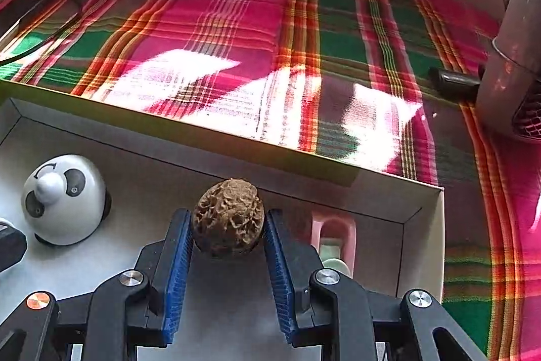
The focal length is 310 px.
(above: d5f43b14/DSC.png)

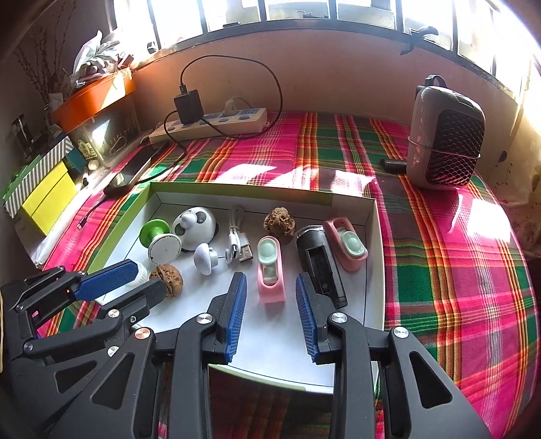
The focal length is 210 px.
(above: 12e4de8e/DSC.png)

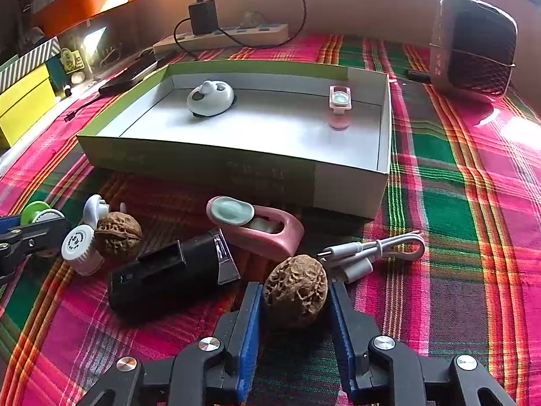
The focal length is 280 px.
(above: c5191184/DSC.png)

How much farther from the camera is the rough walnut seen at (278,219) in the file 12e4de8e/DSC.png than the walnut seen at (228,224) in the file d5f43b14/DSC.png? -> 59 mm
